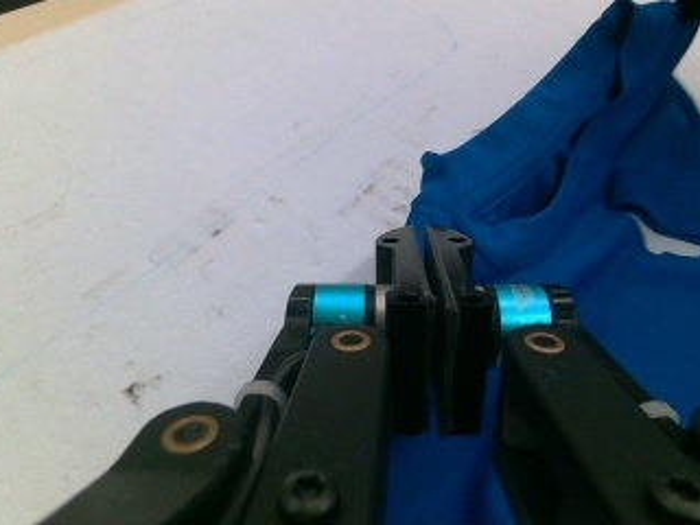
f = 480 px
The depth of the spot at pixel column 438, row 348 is 89 millimetres.
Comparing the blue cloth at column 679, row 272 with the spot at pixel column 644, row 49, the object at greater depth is the blue cloth at column 679, row 272.
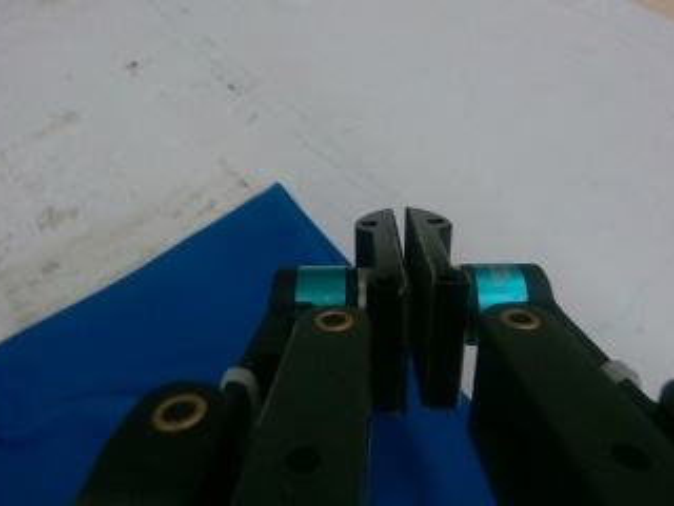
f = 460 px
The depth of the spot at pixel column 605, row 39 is 249 millimetres.
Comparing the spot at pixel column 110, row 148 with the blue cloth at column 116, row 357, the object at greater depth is the spot at pixel column 110, row 148.
